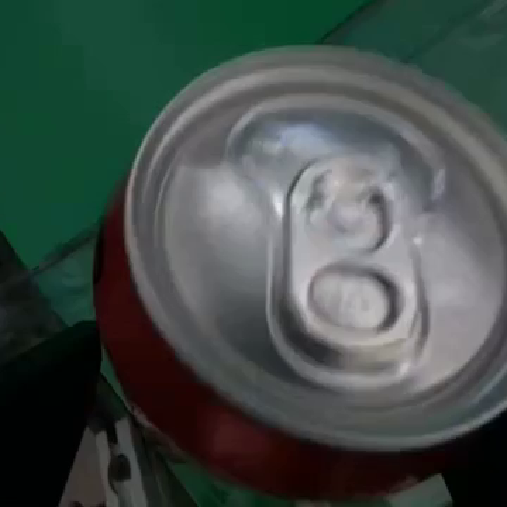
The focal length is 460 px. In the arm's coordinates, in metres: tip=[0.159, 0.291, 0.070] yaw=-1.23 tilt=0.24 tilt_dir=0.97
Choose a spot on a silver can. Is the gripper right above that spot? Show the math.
Silver can: pixel (348, 265)
Where the gripper would land: (254, 276)
Gap right in the image: about 0.017 m
Gap up in the image: about 0.023 m
Image right, in the arm's axes = (cos(yaw), sin(yaw)) = (cos(-1.23), sin(-1.23)) = (0.334, -0.942)
Image up, in the arm's axes = (-sin(yaw), cos(yaw)) = (0.942, 0.334)
Move = gap right * image right + gap up * image up = 0.017 * (0.334, -0.942) + 0.023 * (0.942, 0.334) = (0.027, -0.008) m
Goal = tip + move = (0.159, 0.291) + (0.027, -0.008) = (0.186, 0.283) m
Distance to move = sqrt(0.027^2 + (-0.008)^2) = 0.028 m
Lined up (within 0.02 m)? 0.028 >= 0.02, so no
